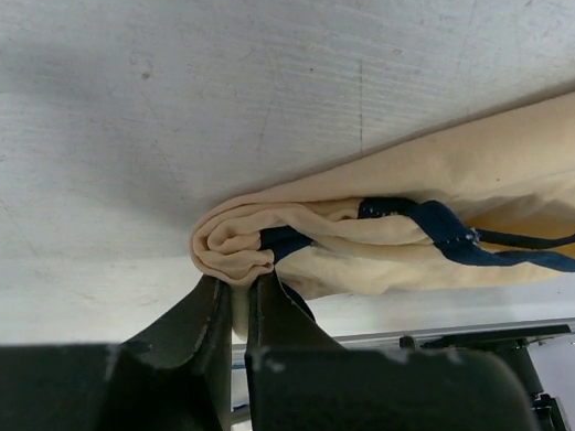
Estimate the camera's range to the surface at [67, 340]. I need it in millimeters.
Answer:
234 millimeters
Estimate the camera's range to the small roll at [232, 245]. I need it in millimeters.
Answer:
127 millimeters
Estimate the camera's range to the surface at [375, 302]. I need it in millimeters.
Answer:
275 millimeters
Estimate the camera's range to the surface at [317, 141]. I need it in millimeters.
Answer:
105 millimeters
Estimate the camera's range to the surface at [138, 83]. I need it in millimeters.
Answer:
78 millimeters
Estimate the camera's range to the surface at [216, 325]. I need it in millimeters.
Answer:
87 millimeters
